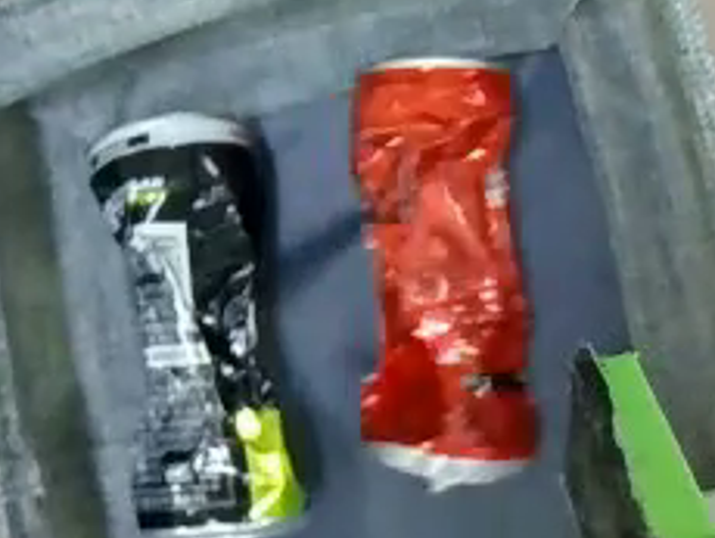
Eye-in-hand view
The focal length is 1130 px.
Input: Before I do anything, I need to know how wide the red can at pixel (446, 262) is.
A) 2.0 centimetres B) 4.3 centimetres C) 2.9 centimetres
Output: B)
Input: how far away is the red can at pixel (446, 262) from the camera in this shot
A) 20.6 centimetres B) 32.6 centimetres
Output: B)
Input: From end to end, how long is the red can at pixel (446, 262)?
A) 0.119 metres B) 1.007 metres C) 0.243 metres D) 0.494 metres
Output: A)
